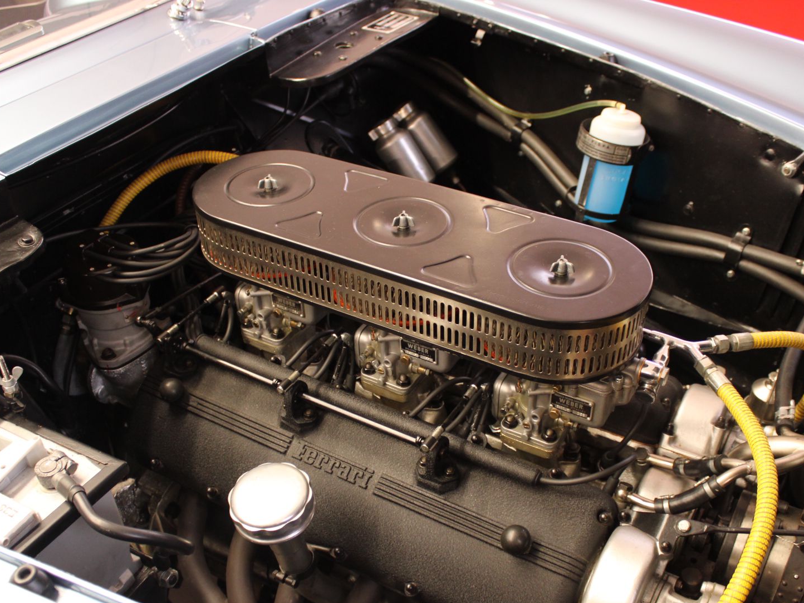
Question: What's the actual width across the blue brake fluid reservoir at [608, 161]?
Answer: 6.9 cm

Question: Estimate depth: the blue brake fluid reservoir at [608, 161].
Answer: 119.2 cm

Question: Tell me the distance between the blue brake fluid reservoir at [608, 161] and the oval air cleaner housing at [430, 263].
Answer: 34.4 cm

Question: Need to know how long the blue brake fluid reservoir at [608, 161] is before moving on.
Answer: 13.6 cm

